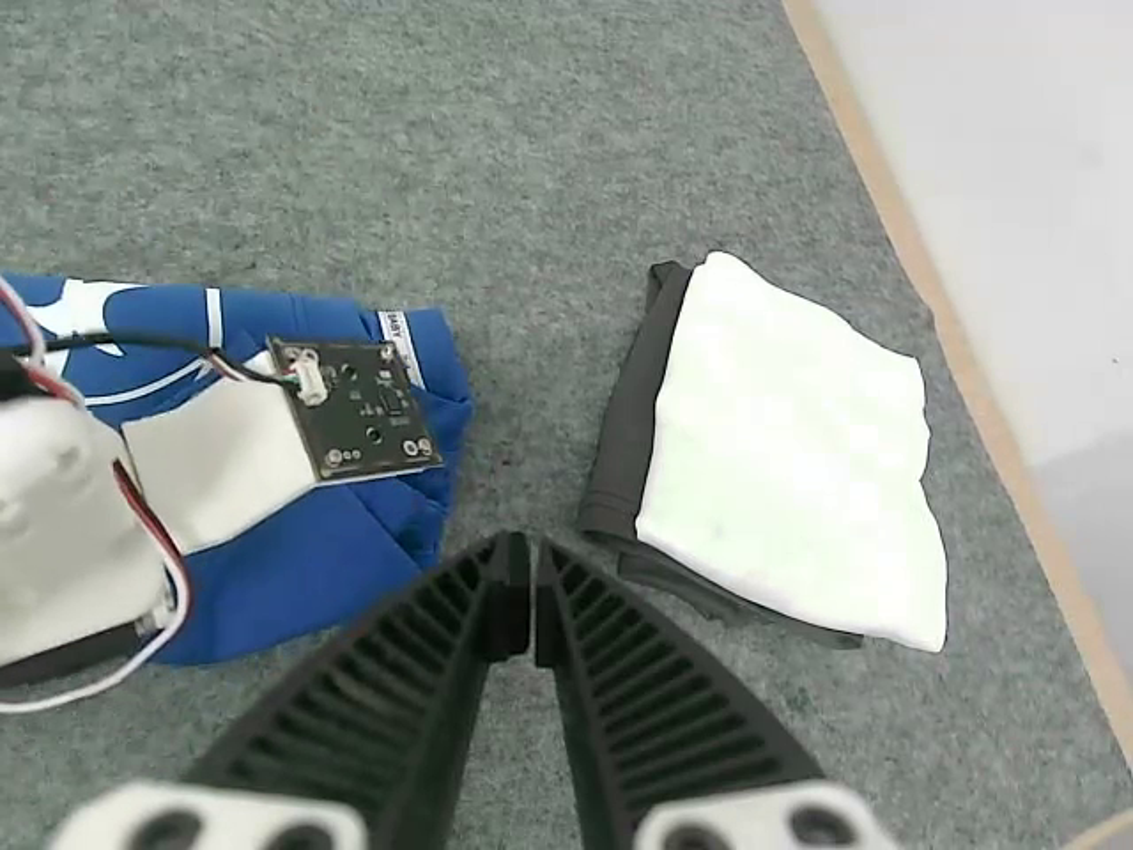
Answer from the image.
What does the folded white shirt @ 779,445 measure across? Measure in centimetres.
13.8
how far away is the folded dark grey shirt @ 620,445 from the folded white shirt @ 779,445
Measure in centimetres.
7.6
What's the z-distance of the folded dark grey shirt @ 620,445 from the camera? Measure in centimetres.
36.7
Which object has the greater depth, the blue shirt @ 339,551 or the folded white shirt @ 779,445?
folded white shirt
